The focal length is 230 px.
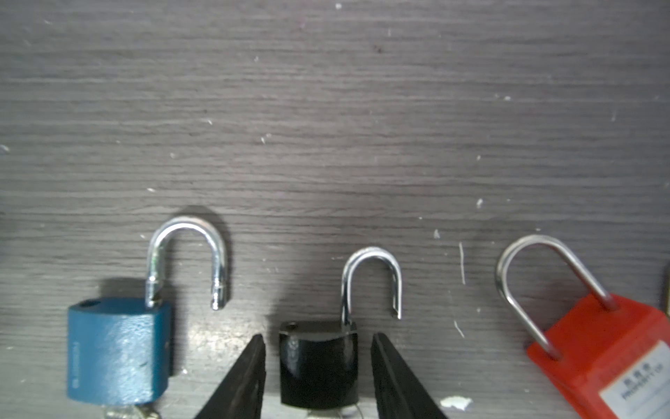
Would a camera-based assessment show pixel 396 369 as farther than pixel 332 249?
No

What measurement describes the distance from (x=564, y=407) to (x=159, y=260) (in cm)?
18.3

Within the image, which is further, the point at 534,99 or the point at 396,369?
the point at 534,99

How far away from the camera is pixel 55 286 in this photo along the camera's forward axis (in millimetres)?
106

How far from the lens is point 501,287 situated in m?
0.095

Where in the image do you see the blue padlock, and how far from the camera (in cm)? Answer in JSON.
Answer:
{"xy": [116, 348], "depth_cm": 9.2}

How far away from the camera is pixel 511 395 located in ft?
0.333

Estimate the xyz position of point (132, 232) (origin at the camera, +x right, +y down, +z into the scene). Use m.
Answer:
(-0.083, 0.008, 0.104)

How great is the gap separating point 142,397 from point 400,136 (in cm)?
14.4

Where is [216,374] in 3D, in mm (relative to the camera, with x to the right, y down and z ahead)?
(-46, 68, 104)

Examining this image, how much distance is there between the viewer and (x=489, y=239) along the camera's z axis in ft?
0.326

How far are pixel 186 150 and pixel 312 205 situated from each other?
0.059m

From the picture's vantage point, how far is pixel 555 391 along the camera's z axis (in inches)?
3.98

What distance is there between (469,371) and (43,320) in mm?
193

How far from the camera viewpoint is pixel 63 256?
4.15 inches

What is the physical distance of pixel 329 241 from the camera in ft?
0.332

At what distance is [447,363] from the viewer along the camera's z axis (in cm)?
10.2

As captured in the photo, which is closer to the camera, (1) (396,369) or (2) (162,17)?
(1) (396,369)
